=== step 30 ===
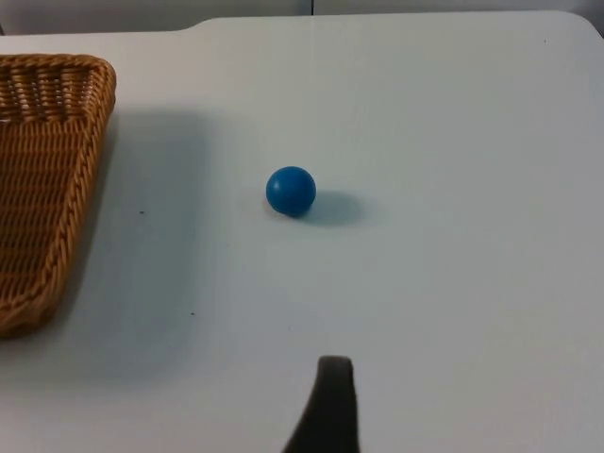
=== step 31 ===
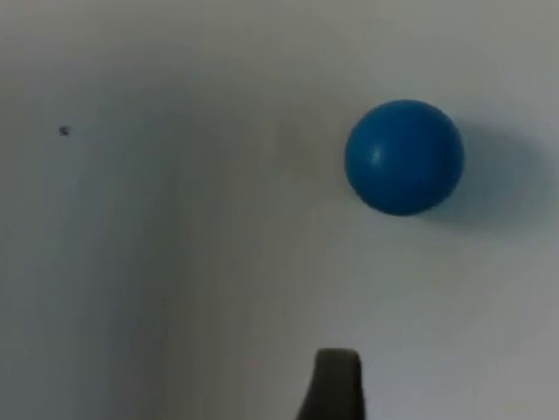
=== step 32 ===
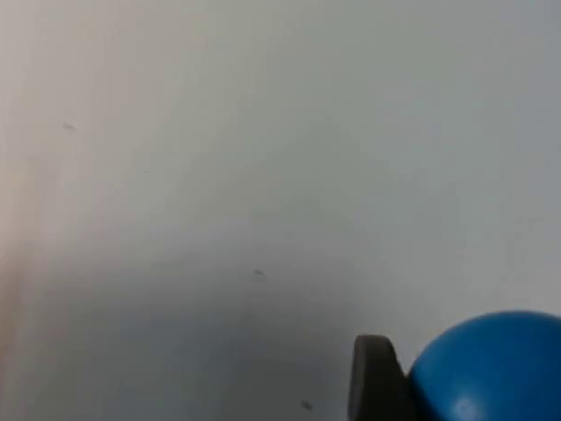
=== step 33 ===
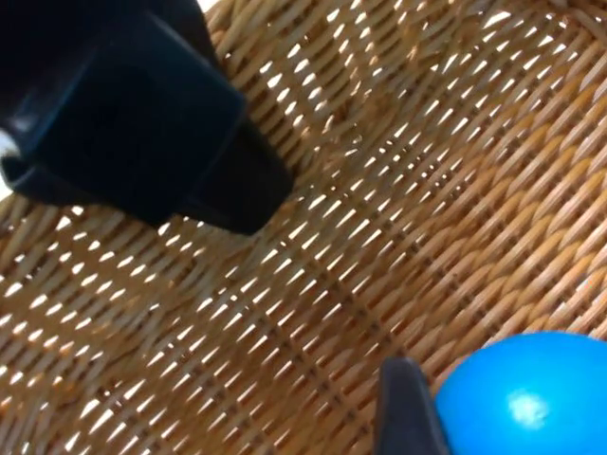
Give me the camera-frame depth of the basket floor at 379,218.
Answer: 19.3 cm.
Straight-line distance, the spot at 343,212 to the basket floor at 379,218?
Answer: 1.2 cm.
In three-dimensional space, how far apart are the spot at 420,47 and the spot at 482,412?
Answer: 14.0 cm.
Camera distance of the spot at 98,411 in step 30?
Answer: 39.8 cm.
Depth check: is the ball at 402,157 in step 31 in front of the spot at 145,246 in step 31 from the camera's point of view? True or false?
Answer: True.
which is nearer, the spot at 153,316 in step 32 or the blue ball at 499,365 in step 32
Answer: The blue ball at 499,365 in step 32.
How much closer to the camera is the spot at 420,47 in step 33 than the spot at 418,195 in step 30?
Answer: 34.2 cm.
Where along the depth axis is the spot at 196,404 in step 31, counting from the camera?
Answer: 30.4 cm.
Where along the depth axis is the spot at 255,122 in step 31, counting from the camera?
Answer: 31.1 cm.
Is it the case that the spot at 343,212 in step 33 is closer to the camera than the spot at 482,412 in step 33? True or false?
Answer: False.
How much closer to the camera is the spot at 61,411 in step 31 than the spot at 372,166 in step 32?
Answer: 7.5 cm.
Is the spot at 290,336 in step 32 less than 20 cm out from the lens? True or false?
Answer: False.
